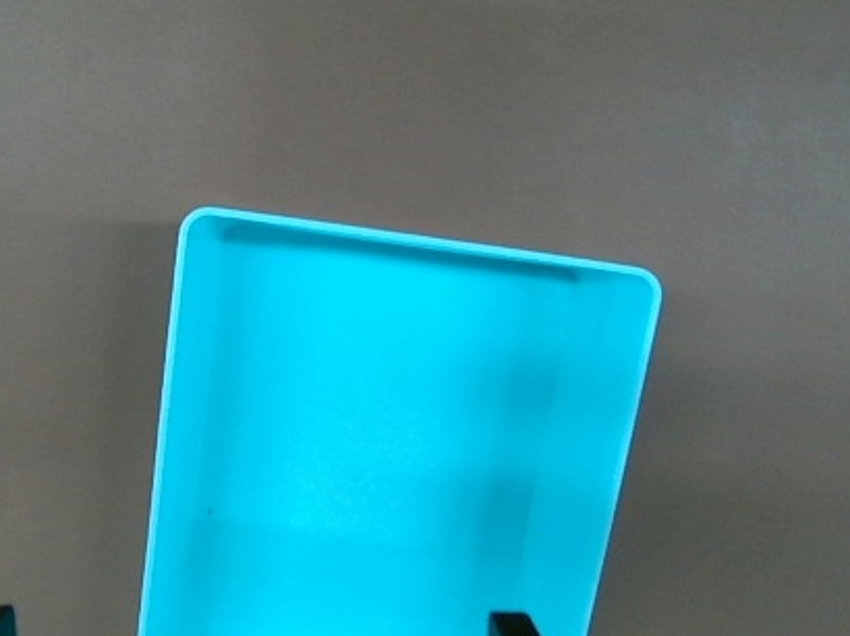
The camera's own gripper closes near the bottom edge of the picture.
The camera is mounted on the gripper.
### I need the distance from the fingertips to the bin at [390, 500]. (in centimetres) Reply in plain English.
Estimated at 35.0 centimetres.

